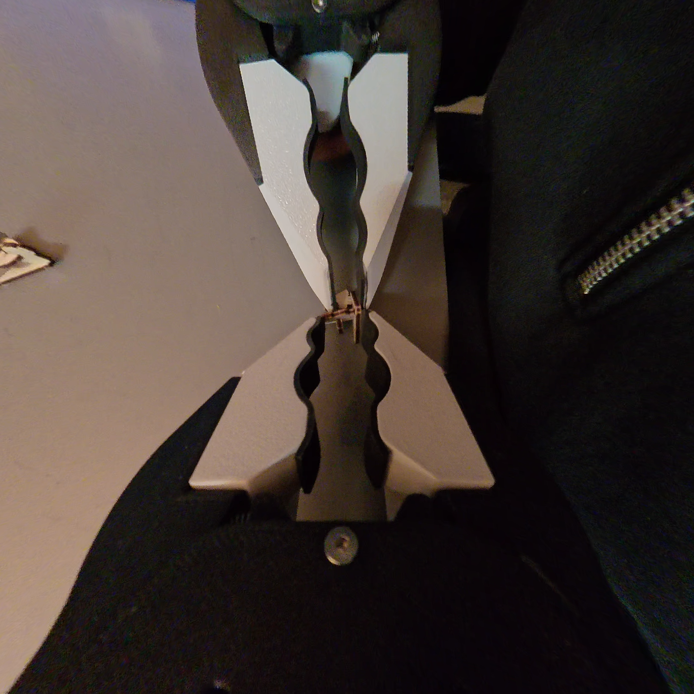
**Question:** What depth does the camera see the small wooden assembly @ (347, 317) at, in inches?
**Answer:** It's about 6.0 inches away.

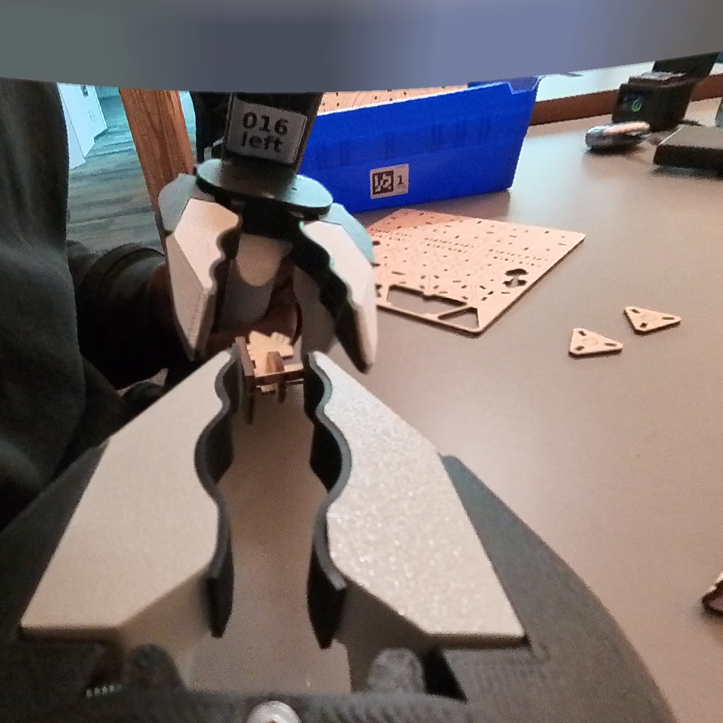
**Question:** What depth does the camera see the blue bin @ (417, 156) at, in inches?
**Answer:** It's about 21.0 inches away.

